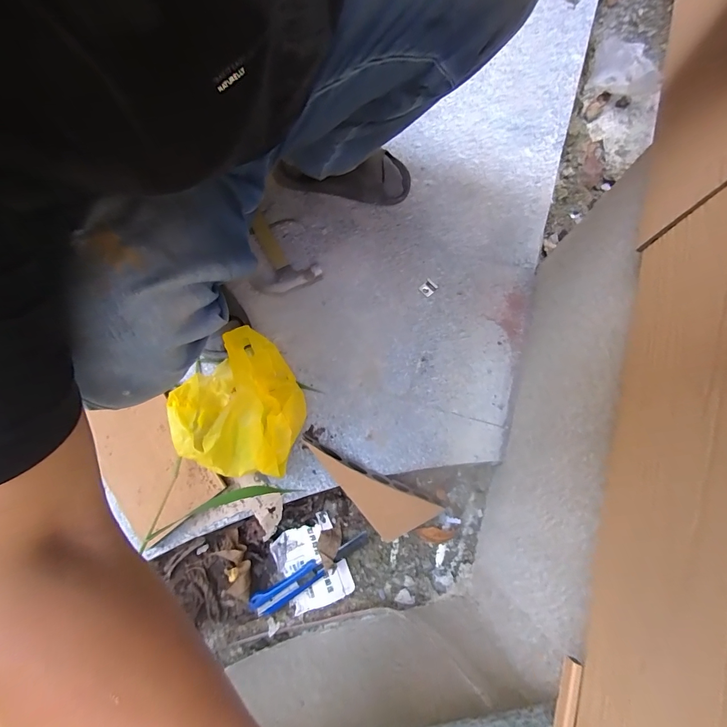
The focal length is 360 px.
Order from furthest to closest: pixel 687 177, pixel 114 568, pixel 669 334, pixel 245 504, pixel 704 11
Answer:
pixel 245 504 > pixel 704 11 > pixel 687 177 > pixel 669 334 > pixel 114 568

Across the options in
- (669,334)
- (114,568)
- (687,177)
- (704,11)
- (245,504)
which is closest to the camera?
(114,568)

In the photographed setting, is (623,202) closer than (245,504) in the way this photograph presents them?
Yes

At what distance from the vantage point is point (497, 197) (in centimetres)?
72.7

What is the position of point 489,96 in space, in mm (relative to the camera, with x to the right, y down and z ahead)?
(280, -591, 798)

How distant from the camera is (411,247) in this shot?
688 millimetres

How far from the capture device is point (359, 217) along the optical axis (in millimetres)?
716

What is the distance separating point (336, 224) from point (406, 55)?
1.122 feet

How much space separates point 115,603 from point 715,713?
308 millimetres

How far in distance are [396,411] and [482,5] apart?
50.8cm

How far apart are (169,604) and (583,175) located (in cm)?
100.4

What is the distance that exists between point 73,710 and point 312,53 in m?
0.43

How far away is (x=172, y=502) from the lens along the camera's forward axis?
1.817ft

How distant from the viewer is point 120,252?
26.1 cm

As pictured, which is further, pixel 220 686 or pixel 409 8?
pixel 409 8

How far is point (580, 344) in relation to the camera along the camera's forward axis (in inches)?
17.72

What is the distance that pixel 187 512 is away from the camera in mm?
551

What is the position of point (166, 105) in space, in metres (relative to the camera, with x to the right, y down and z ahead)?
(-0.113, -0.148, 0.207)

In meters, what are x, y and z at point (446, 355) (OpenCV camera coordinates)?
(0.147, -0.015, 0.637)

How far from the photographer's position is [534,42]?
33.19 inches

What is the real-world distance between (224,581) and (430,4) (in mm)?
818

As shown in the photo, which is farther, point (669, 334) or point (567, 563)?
point (567, 563)

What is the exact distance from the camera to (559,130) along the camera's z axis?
0.77 metres
